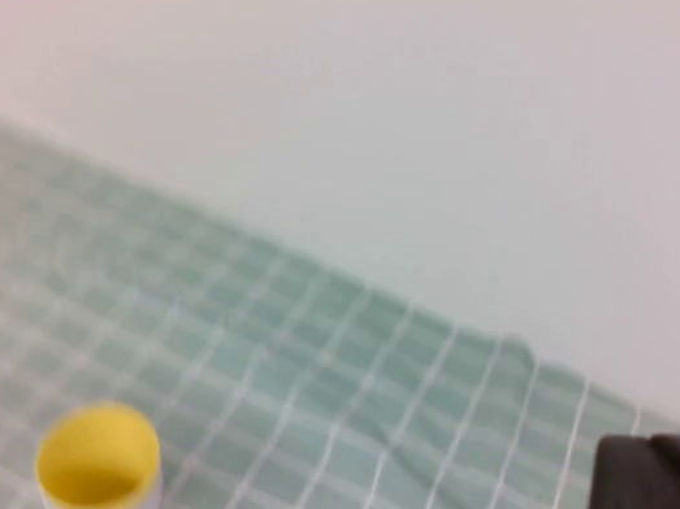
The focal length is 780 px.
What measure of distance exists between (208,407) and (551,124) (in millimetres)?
358

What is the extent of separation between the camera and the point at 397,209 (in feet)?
2.365

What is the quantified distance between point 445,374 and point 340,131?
0.239 metres

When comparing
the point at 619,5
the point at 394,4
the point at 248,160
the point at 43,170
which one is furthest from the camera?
the point at 43,170

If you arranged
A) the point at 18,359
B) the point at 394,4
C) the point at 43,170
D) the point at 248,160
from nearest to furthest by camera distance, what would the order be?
the point at 394,4, the point at 18,359, the point at 248,160, the point at 43,170

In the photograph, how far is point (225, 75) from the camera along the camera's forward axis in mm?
709

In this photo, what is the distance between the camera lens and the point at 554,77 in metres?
0.570

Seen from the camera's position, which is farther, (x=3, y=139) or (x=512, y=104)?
(x=3, y=139)

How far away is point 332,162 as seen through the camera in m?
0.719

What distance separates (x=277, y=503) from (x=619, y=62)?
407mm

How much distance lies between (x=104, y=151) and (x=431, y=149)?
0.389 meters

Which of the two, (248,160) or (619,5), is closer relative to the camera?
(619,5)

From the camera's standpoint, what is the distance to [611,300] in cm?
67.7

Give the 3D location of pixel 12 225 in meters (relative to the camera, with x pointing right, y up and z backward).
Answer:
(-0.322, 0.029, -0.776)

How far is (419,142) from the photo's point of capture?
660 mm

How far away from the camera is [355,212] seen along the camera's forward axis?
74.7 centimetres

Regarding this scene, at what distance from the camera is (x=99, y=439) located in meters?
0.525

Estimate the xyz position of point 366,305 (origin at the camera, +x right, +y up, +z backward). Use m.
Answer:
(0.025, -0.050, -0.758)

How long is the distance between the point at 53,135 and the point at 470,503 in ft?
1.945

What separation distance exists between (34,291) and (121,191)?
0.154 meters

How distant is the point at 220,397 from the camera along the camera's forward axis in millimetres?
666

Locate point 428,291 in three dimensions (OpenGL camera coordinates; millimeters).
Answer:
(87, -37, -772)

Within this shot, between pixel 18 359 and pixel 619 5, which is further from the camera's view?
pixel 18 359
